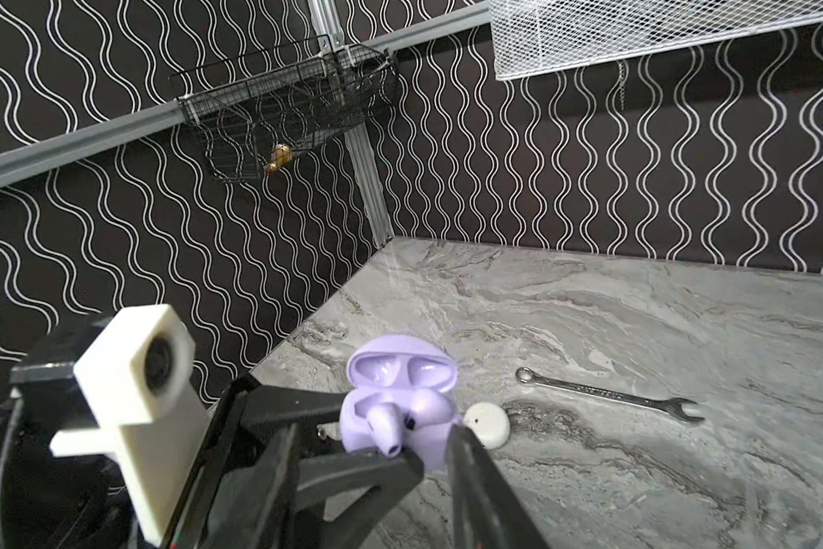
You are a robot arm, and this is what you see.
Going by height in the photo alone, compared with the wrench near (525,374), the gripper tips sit lower.
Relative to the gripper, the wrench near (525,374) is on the right.
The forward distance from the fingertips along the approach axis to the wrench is 29.0 cm.
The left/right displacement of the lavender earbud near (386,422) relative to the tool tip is 0.7 cm to the right.
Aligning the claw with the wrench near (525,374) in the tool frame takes 19.5 cm to the right and 28.1 cm down.
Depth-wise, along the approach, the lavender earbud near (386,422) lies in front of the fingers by 3.8 cm.
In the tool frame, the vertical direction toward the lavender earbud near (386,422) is down.
